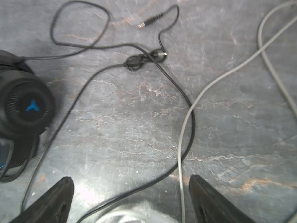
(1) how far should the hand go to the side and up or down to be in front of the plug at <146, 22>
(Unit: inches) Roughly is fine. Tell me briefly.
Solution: Go 1 inch to the right and 5 inches up.
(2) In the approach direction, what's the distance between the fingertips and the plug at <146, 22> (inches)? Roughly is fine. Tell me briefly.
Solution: Looks like 8 inches.
